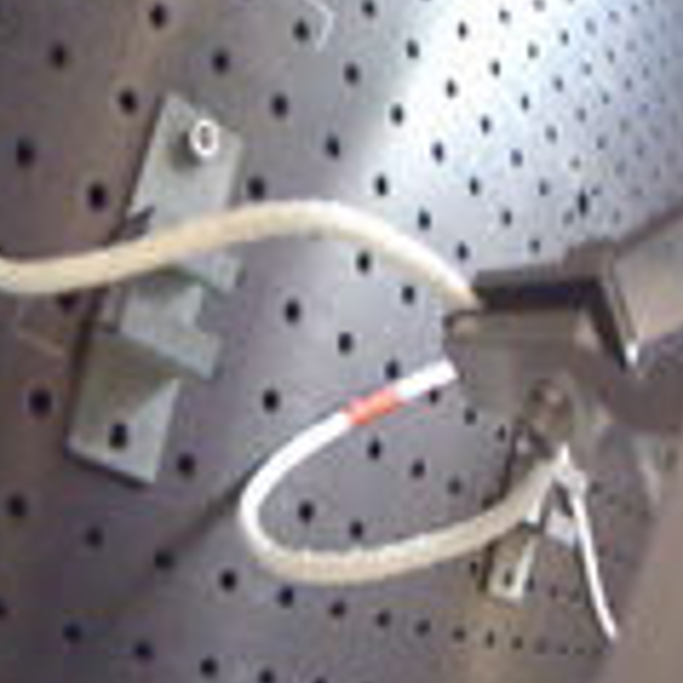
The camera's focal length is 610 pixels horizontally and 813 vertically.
Along the optical axis, what's the offset from the clip at (152, 341) to the spot at (404, 622)?
[A] 9.5 cm
[B] 4.6 cm
[A]
Is the spot at (209, 255) less than 20 cm away from where the picture was taken?
[A] Yes
[B] No
[A]
The clip at (152, 341) from the spot at (404, 622), distance?
[A] 15.2 cm
[B] 7.4 cm
[A]
The spot at (20, 582) and the spot at (341, 358): how much farther off is the second one?
[A] 1.4 cm
[B] 2.4 cm
[C] 4.0 cm
[D] 6.8 cm
[D]
So how far away from us is the spot at (60, 404) in this picture?
[A] 109.4 cm
[B] 30.9 cm
[C] 58.2 cm
[D] 16.4 cm
[D]
Work out how far the spot at (341, 358) is from the spot at (20, 582).
[A] 12.7 cm
[B] 23.5 cm
[C] 43.4 cm
[A]
I'm checking: the spot at (220, 548) further than 10 cm from the camera?
[A] Yes
[B] No
[A]
